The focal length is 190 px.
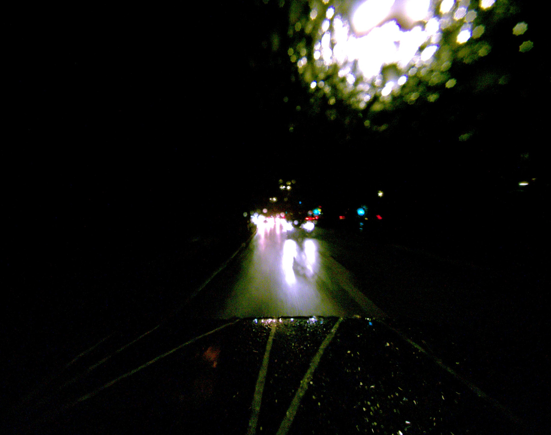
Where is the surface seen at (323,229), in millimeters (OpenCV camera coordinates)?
(4980, 998, 20491)

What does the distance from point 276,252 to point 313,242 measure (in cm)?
383

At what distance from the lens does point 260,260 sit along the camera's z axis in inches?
292

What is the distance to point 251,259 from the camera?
7.52 m

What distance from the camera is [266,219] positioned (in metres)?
45.5

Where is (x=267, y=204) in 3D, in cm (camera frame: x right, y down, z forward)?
(-319, -554, 6962)

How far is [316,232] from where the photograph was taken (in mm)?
18192

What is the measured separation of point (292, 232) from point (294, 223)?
0.66m

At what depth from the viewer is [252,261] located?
7.34 m

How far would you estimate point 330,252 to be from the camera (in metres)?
8.64

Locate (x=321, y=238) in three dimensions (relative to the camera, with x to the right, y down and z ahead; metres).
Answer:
(3.11, 1.32, 13.37)

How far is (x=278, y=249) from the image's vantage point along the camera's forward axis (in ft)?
31.3

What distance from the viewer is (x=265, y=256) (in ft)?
26.5

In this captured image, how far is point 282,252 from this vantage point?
8.74 meters
